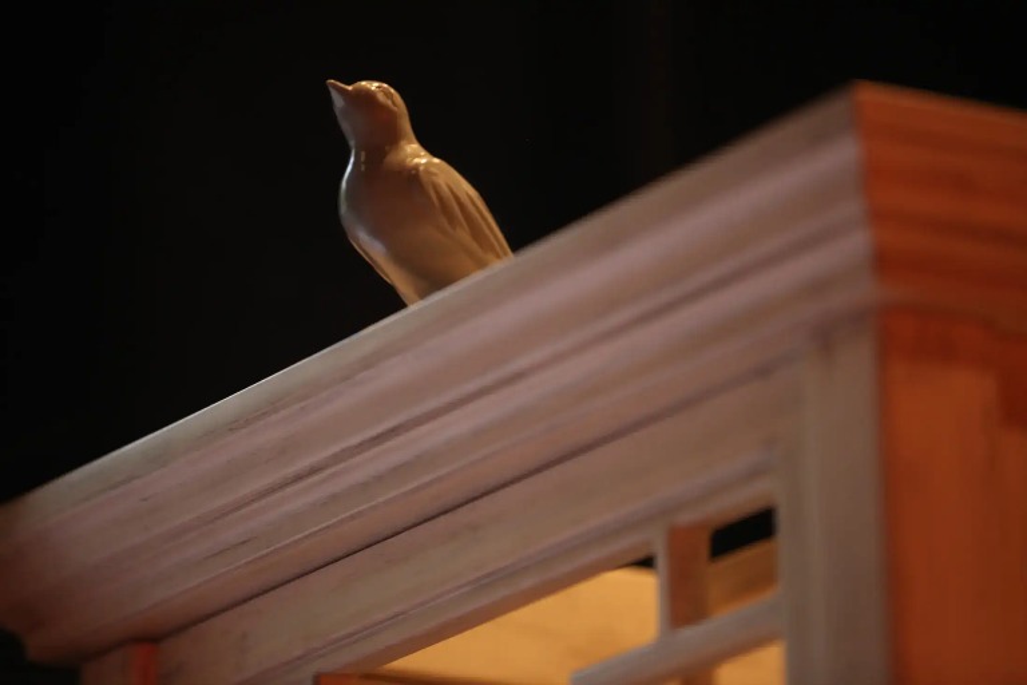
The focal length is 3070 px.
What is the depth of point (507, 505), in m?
1.402
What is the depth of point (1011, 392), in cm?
123.3
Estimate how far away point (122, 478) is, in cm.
154.9
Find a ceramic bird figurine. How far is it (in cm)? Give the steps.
Location: (408, 198)
Endpoints: (333, 80), (453, 281)
Apparent size = sqrt((453 - 333)^2 + (281 - 80)^2) = 234 px
True size: about 12.0 cm
Depth = focal length * true size / apparent size = 3070 * 12.0 / 234 = 157.4 cm
